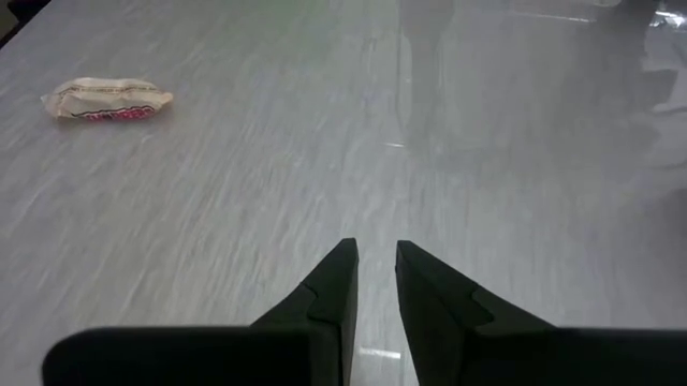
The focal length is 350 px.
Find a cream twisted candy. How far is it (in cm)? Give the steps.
Pixel: (91, 98)
Edge pixels: (43, 97), (168, 102)
Apparent span = √((168 - 43)² + (102 - 97)²) = 125 px
True span ≈ 8.1 cm
Distance from the camera = focal length · true span / apparent span = 350 · 8.1 / 125 = 22.7 cm
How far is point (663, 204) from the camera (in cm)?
23.5
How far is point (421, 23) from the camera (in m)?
0.330
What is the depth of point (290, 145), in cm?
24.2
